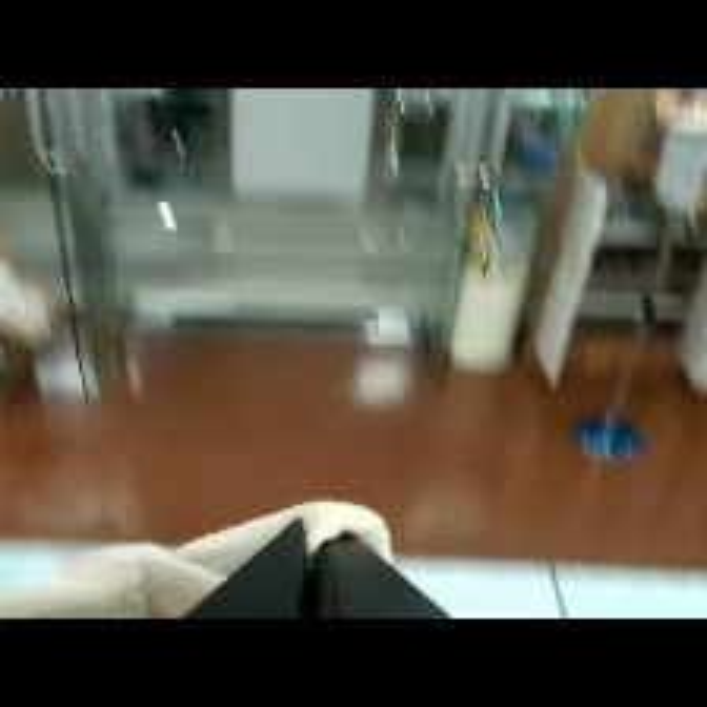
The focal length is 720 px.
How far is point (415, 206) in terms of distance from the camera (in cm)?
125.0

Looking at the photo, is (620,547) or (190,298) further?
(190,298)

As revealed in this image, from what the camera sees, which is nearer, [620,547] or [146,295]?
[620,547]

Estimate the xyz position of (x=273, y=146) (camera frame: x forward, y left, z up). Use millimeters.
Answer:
(1200, 56, 409)

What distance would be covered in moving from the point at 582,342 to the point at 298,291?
20.77 inches

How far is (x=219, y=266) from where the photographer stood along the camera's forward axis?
1.328m

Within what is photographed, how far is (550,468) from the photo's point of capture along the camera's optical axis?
1110 mm

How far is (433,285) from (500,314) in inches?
5.23

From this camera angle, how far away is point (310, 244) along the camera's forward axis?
1.301 meters

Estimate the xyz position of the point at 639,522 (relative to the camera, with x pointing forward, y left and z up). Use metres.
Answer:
(1.018, -0.466, -0.181)

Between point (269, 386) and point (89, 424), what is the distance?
1.024 ft

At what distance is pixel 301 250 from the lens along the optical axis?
4.294 ft

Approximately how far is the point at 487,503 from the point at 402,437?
18.8 centimetres

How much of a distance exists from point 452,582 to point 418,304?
60.4cm

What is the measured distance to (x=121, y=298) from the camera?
1340 millimetres

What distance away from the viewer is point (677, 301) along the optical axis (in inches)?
49.65

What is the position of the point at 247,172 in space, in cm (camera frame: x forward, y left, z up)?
(122.8, 10.0, 37.6)

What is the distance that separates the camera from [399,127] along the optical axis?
117.3cm

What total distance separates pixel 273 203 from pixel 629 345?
69.1 cm

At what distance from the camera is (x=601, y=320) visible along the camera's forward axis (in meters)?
1.293
